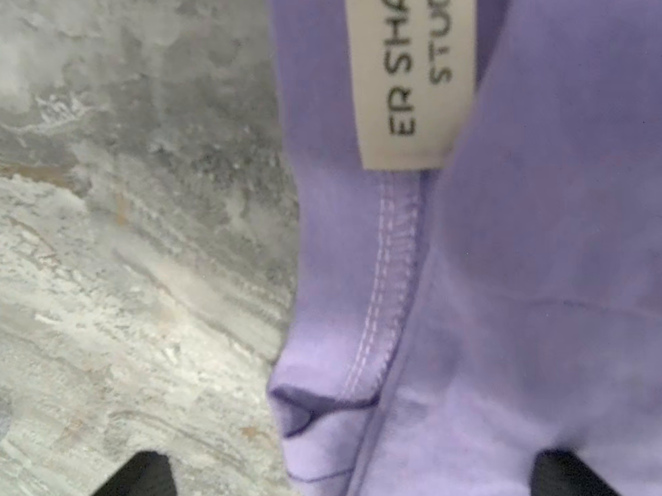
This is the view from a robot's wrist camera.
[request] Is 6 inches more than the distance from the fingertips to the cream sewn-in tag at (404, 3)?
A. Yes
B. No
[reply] A
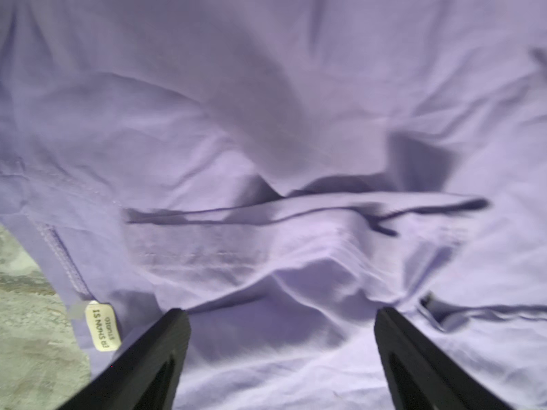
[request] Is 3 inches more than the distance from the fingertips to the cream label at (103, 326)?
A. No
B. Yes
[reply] A
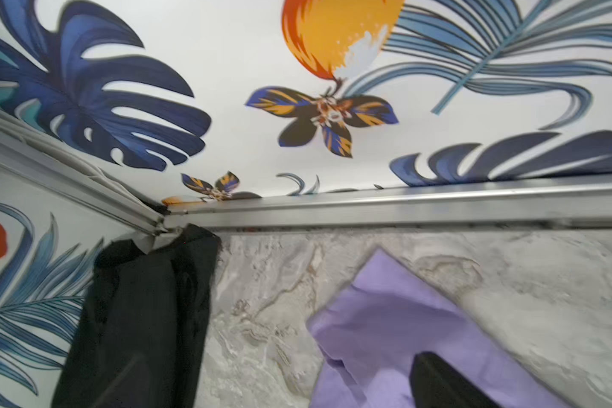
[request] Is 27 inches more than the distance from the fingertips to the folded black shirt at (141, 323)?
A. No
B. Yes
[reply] B
